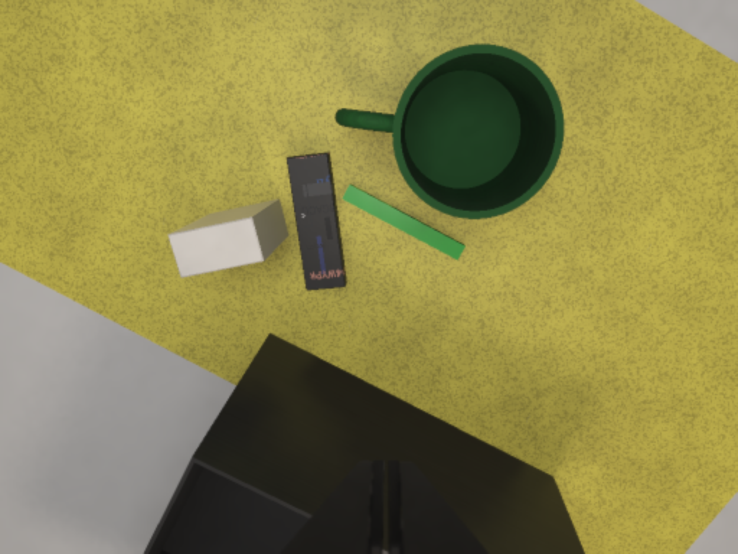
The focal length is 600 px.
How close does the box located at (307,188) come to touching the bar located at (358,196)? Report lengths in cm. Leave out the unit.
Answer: 0.5
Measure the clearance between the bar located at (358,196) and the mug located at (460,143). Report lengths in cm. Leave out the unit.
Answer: 2.4
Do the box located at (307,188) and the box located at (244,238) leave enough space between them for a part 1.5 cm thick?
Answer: nope
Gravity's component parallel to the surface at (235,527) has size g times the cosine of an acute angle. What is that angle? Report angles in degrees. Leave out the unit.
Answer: 90
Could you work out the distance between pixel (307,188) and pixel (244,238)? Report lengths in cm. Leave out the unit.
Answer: 7.3
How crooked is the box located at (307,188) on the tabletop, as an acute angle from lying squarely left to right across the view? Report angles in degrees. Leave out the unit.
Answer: 83
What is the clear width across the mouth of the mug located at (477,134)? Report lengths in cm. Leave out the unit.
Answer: 7.9
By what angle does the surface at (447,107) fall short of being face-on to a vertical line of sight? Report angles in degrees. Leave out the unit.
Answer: 0
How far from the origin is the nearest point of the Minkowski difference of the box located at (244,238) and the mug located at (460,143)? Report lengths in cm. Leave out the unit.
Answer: 6.9
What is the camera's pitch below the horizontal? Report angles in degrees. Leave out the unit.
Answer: 75
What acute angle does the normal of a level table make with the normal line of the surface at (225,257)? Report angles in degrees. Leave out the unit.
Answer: 0
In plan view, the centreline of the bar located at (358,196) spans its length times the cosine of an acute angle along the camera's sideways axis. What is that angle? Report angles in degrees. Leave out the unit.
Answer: 28
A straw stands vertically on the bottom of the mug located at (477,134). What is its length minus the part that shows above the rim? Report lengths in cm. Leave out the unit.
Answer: 8.5
